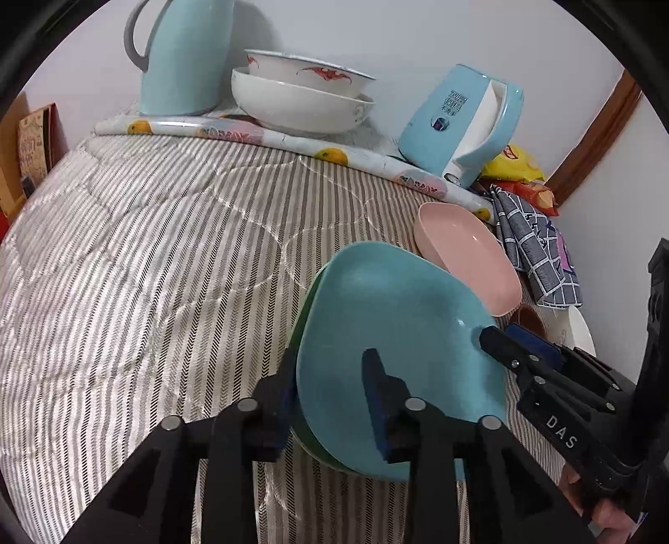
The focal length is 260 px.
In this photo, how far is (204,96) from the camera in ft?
0.805

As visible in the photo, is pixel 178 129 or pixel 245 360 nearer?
pixel 245 360

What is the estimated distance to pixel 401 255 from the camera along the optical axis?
16.6cm

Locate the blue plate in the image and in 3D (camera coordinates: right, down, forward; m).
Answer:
[393, 335], at (0.043, 0.030, 0.167)

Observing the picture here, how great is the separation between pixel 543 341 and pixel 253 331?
207 mm

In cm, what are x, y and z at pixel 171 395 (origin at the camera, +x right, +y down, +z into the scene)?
(-9.0, 5.9, 11.7)

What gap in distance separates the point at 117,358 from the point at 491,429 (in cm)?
18.7

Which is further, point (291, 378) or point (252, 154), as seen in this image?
point (252, 154)

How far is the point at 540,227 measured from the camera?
333mm

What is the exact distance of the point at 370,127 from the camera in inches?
16.06

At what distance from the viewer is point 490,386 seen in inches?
5.76

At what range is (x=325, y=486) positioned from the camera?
117 millimetres

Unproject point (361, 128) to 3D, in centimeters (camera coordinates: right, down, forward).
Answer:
(5.6, -29.0, 39.1)

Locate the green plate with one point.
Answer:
[302, 320]

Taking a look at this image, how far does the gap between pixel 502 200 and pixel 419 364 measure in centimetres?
31.6

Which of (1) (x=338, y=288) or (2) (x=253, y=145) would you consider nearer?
(1) (x=338, y=288)

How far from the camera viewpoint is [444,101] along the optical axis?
0.270 metres

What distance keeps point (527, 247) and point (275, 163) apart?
35.2 centimetres

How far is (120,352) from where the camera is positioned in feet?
0.378
